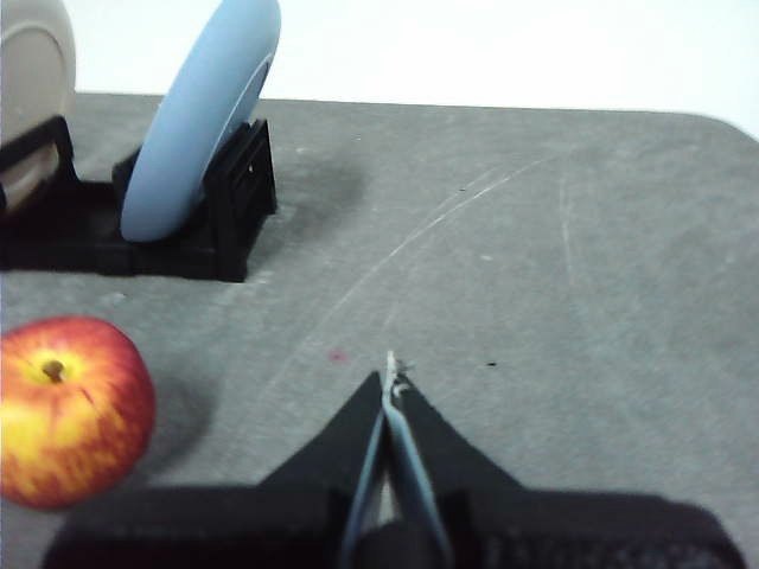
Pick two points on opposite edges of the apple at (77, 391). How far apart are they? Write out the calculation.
Real size ≈ 7.5 cm
Endpoints: (77, 315), (77, 500)
Size in pixels = 500 - 315 = 185 px
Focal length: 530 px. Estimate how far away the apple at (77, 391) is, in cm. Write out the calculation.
Depth = focal length · real size / size in pixels = 530 · 7.5 / 185 = 21.5 cm
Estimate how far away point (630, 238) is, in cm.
43.0
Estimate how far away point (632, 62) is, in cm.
68.8
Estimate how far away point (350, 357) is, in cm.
30.9
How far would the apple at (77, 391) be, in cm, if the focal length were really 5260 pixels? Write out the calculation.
Depth = focal length · real size / size in pixels = 5260 · 7.5 / 185 = 213.2 cm
